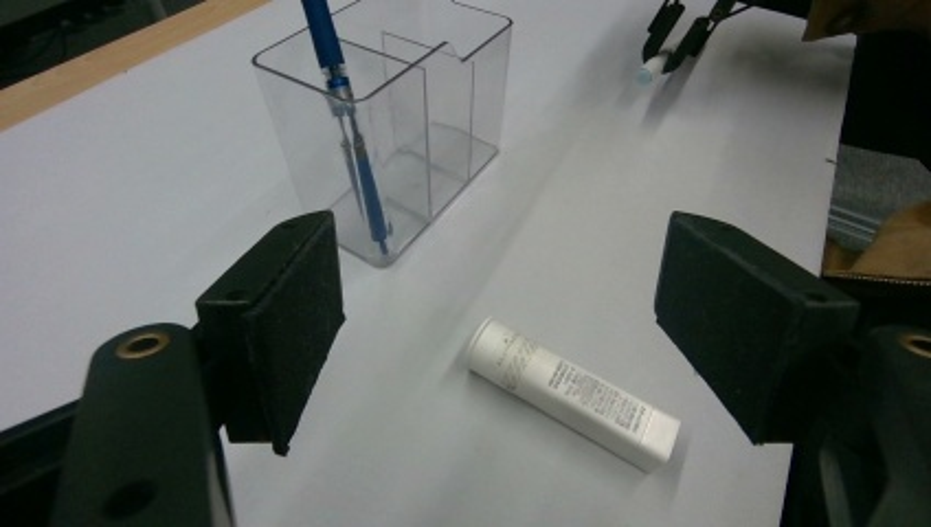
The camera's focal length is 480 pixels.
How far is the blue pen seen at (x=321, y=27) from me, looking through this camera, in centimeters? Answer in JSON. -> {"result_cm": 21.0}
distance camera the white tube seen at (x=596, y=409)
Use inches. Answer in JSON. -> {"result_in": 7.4}
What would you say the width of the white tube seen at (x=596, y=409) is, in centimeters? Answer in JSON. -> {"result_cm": 2.3}
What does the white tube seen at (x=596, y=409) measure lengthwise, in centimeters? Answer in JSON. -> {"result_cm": 8.8}
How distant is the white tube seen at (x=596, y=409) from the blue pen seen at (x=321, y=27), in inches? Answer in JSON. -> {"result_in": 7.9}
